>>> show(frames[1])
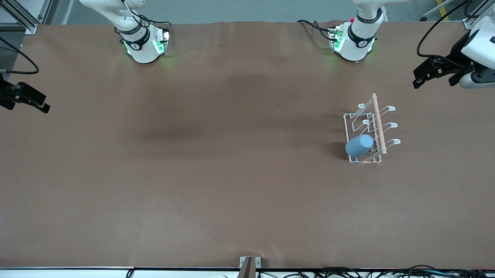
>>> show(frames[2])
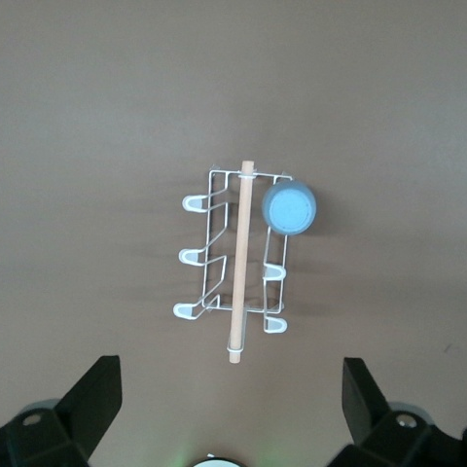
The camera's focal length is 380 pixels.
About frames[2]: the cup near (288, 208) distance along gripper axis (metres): 0.300
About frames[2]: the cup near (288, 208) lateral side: right
